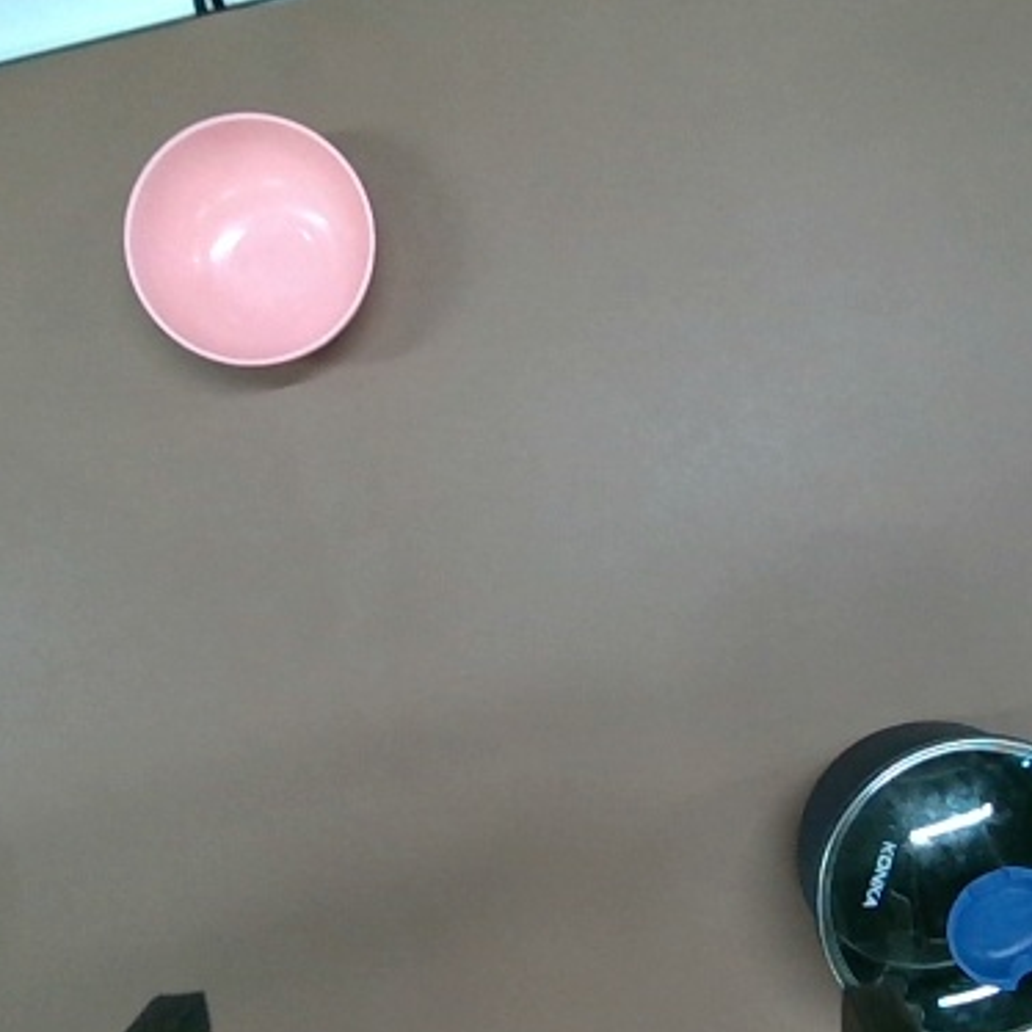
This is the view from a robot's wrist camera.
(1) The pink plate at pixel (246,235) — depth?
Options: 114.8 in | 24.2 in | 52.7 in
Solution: 24.2 in
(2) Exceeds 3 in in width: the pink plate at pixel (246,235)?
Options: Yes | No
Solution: Yes
